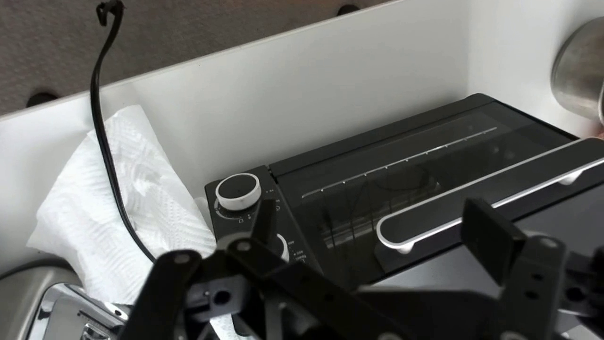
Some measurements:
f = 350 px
(1) How much further away from here is the spot at pixel [37, 101] than the spot at pixel [182, 278]?
Solution: 84.6 cm
(2) How far is the spot at pixel [37, 101] away from the spot at pixel [293, 243]?
Solution: 100.3 cm
(3) What is the depth separation between the spot at pixel [293, 243] and the spot at pixel [160, 115], the farther of the two?
Solution: 5.6 cm
(4) I'd like to know the distance between the spot at pixel [182, 278] and the spot at pixel [75, 230].
Solution: 30.8 cm
(5) Next, the distance between the spot at pixel [160, 115] and the spot at pixel [436, 87].
Solution: 33.2 cm
